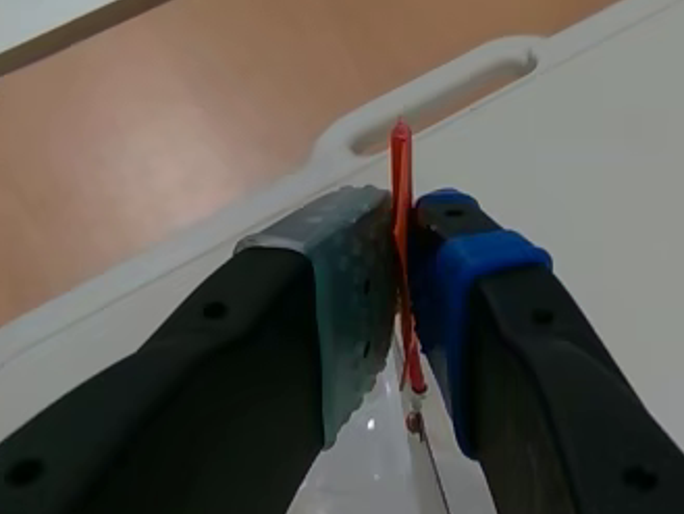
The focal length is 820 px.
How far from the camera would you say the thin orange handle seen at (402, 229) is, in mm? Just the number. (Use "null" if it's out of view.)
128

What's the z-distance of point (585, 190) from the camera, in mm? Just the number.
359

